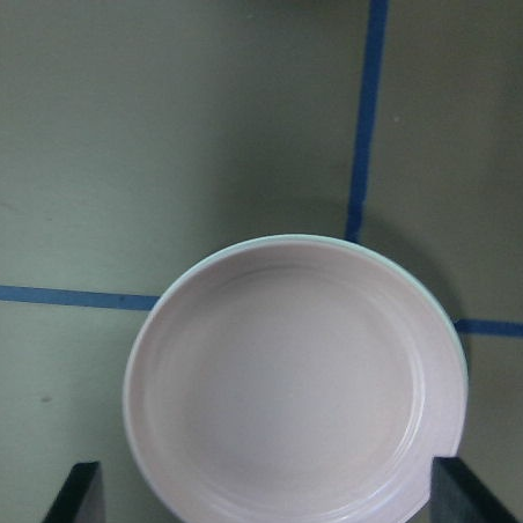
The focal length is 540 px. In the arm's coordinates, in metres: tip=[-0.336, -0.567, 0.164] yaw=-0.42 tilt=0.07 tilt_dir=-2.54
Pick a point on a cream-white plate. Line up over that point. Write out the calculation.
Cream-white plate: pixel (296, 382)
Where the gripper would land: (253, 325)
Gap right in the image ≈ 0.027 m
Gap up in the image ≈ -0.039 m
Image right, in the arm's axes = (cos(yaw), sin(yaw)) = (cos(-0.42), sin(-0.42)) = (0.913, -0.408)
Image up, in the arm's axes = (-sin(yaw), cos(yaw)) = (0.408, 0.913)
Move = gap right · image right + gap up · image up = 0.027 · (0.913, -0.408) + (-0.039) · (0.408, 0.913) = (0.009, -0.047) m
Goal = tip + move = (-0.336, -0.567) + (0.009, -0.047) = (-0.327, -0.614) m
Distance to move = √(0.009² + (-0.047)²) = 0.048 m
Lined up already (within 0.02 m)? 0.048 ≥ 0.02, so no
